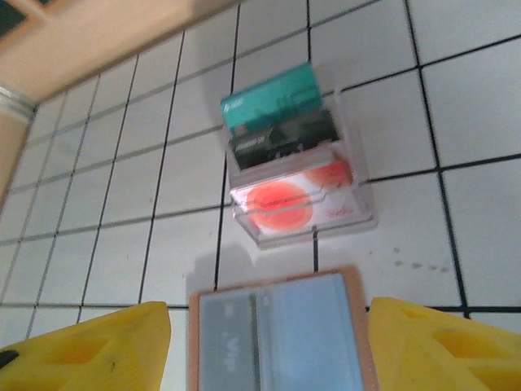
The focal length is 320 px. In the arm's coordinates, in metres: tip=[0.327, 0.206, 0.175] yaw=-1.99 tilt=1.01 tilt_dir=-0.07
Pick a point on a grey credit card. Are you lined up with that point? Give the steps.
Grey credit card: at (229, 354)
Spot straight below the gripper: (380, 337)
Error right in the image ≈ -0.122 m
Error up in the image ≈ -0.009 m
Image right, in the arm's axes = (cos(yaw), sin(yaw)) = (cos(-1.99), sin(-1.99)) = (-0.407, -0.913)
Image up, in the arm's axes = (-sin(yaw), cos(yaw)) = (0.913, -0.407)
Move = error right × image right + error up × image up = -0.122 × (-0.407, -0.913) + (-0.009) × (0.913, -0.407) = (0.041, 0.115) m
Target = tip + move = (0.327, 0.206) + (0.041, 0.115) = (0.368, 0.321) m
Length of the move = √(0.041² + 0.115²) = 0.122 m
Lined up (within 0.02 m)? 0.122 ≥ 0.02, so no
